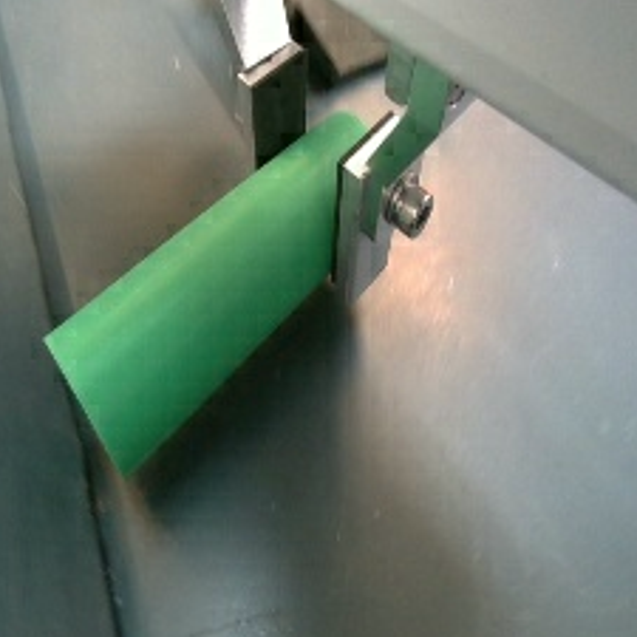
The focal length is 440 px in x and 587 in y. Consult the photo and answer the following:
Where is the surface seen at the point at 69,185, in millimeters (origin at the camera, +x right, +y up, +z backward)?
(-106, 43, -181)

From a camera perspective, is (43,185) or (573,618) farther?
(43,185)

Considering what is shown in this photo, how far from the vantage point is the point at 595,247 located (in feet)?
0.588

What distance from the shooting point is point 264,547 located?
0.118 m

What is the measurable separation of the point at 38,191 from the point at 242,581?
5.86 inches

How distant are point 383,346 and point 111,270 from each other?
0.333 feet

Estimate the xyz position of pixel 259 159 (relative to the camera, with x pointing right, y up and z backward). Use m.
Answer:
(-0.021, 0.042, -0.155)

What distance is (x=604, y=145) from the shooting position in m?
0.059

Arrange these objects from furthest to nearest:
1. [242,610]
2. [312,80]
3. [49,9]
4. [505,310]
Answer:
1. [49,9]
2. [312,80]
3. [505,310]
4. [242,610]

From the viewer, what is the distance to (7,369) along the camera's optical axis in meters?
0.115

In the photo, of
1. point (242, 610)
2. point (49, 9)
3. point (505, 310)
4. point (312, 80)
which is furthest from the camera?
point (49, 9)

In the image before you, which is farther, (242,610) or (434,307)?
(434,307)

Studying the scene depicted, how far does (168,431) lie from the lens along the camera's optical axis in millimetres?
121

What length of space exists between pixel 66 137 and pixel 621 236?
0.793 feet

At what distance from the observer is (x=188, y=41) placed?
240mm

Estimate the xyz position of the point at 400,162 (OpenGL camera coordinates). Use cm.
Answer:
(2.3, 3.2, -12.3)

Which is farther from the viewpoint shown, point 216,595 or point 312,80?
point 312,80

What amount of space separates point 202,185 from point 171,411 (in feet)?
0.301

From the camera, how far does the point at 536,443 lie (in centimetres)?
13.7

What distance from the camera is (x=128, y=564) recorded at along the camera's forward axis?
0.113 metres

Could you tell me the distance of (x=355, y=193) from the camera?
125 mm

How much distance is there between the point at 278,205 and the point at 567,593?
11.1 centimetres

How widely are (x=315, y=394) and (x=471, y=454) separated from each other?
0.049 m
